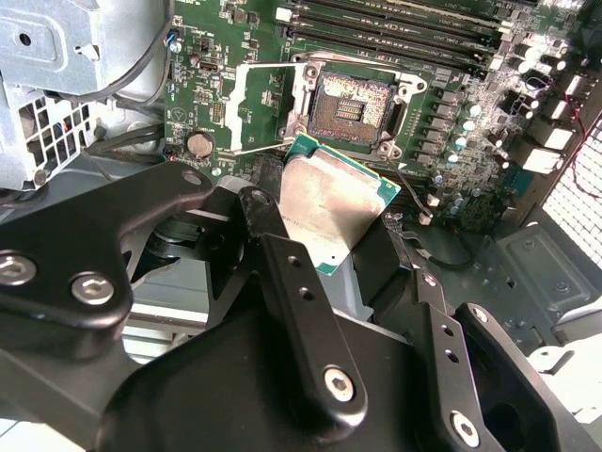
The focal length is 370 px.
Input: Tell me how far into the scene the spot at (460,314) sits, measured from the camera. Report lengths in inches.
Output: 4.4 inches
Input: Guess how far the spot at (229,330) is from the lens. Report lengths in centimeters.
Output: 7.4 centimeters
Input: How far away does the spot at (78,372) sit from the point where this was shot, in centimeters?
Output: 5.9 centimeters
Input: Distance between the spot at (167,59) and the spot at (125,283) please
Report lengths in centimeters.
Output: 25.0 centimeters
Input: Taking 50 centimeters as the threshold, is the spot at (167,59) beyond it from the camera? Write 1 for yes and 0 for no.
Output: 0
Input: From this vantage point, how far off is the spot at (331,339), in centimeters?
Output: 7.2 centimeters
